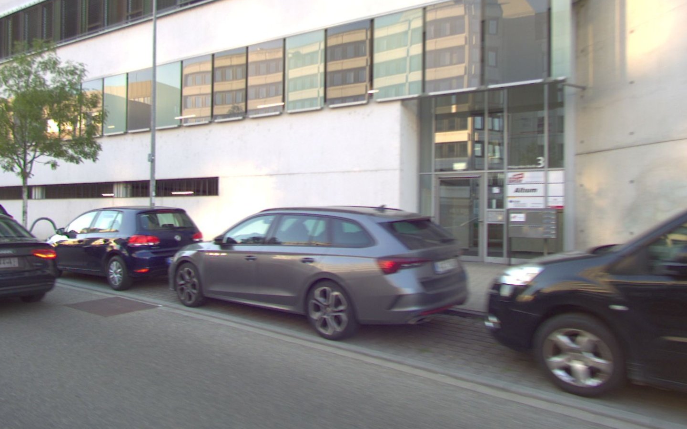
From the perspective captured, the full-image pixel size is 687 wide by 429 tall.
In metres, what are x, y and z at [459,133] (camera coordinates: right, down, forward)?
(4.06, -2.78, 16.99)

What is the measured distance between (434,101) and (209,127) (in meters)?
7.04

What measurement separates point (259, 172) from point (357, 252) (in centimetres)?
939

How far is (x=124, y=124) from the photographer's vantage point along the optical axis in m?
16.8

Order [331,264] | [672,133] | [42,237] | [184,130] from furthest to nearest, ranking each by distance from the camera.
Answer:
[184,130] → [672,133] → [42,237] → [331,264]

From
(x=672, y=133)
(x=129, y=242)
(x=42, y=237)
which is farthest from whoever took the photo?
(x=672, y=133)

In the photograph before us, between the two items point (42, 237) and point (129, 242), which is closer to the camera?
point (42, 237)

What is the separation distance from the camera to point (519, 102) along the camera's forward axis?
16148mm

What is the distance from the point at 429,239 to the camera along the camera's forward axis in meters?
5.23

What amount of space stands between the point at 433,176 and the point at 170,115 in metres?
8.87

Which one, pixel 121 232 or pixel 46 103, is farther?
pixel 46 103

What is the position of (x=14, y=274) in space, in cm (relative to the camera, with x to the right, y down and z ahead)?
(-409, 73, 563)

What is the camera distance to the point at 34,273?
5787 millimetres

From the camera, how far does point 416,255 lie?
488 cm

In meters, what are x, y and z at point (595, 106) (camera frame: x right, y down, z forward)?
(5.65, -2.36, 11.12)

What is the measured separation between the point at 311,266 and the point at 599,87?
8.90 m

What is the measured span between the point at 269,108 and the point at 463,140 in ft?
23.3

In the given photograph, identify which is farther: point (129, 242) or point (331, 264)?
point (129, 242)

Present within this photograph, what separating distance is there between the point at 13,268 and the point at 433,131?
38.3 feet

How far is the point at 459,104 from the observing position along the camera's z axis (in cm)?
1705

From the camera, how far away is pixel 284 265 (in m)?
5.63

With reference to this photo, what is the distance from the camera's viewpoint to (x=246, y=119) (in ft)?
46.8

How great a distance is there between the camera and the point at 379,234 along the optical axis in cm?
514
